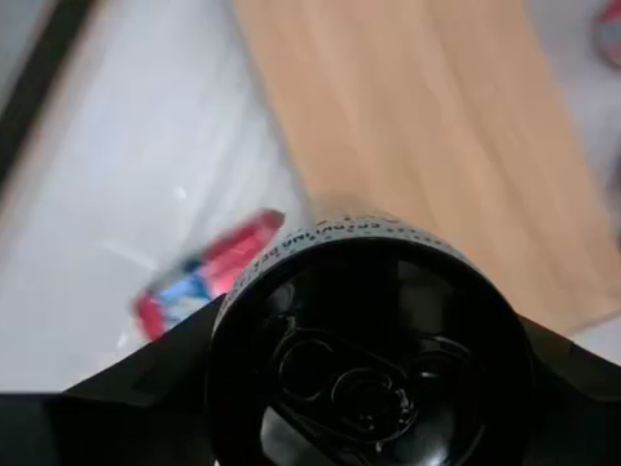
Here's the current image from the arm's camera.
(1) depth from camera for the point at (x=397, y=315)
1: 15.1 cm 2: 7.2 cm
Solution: 2
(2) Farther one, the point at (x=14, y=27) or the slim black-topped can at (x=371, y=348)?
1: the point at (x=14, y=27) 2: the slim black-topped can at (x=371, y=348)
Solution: 1
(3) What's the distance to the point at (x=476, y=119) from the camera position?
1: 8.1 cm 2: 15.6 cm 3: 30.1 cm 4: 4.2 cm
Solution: 3
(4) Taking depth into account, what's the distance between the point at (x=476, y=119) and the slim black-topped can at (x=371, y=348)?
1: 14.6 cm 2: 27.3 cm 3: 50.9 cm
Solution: 2
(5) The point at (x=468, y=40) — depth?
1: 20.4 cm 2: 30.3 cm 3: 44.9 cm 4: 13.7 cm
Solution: 2
